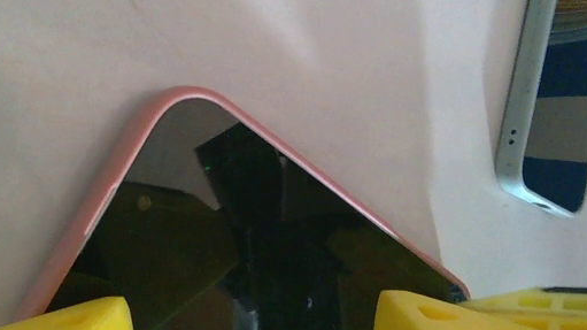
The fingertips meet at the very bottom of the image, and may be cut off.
Q: Side of the phone at x=553, y=119 with respect to the end effector: left or right?
A: right
Q: Side of the pink case at x=141, y=124 with respect to the end effector: left or right?
A: left
Q: Range to the pink case at x=141, y=124? [cm] Just the number.
A: 10.2
